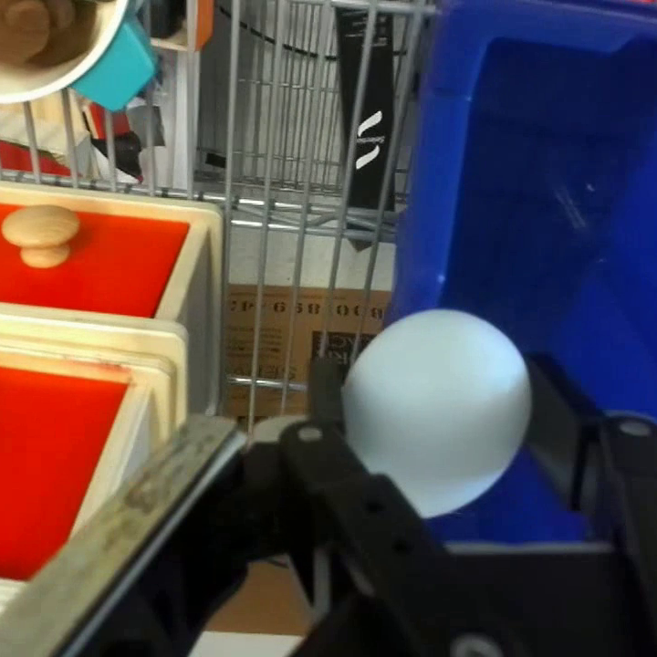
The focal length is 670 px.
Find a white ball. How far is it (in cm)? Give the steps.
Position in the image: (438, 400)
Edge pixels: (369, 345), (508, 464)
Apparent span = √((508 - 369)² + (464 - 345)²) = 183 px
True span ≈ 4.2 cm
Distance from the camera = focal length × true span / apparent span = 670 × 4.2 / 183 = 15.4 cm
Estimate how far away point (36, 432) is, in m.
0.235
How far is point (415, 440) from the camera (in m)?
0.149
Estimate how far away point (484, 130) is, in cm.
30.7
